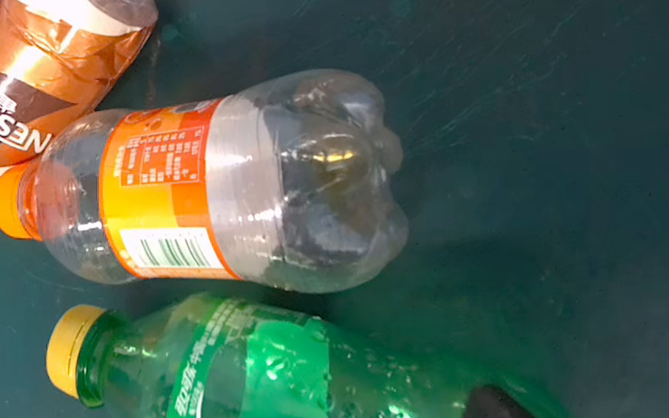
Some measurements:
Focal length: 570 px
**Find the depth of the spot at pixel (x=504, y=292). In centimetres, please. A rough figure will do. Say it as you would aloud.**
Twenty centimetres.

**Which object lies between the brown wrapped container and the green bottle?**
The clear bottle with the orange label lies between them.

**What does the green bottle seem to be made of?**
It seems to be made of translucent green plastic.

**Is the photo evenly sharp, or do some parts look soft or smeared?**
Some parts look soft and smeared, such as the right-hand part of the green bottle.

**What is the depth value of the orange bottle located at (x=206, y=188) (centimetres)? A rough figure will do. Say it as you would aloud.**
Seventeen centimetres.

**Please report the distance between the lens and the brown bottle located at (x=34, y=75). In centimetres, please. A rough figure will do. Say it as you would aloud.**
Nineteen centimetres.

